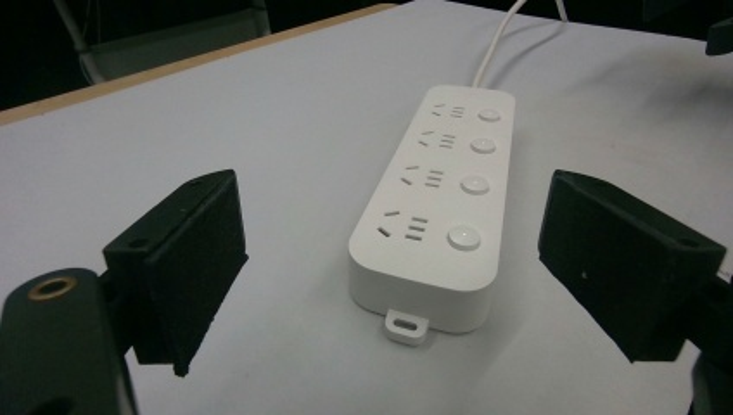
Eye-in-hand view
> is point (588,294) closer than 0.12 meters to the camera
Yes
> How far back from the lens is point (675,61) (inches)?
Around 16 inches
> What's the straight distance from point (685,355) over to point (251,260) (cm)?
Around 21 centimeters
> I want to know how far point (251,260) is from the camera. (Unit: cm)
Around 21 centimeters
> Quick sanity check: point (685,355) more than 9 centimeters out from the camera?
Yes
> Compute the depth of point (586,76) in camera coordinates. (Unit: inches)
Around 15 inches
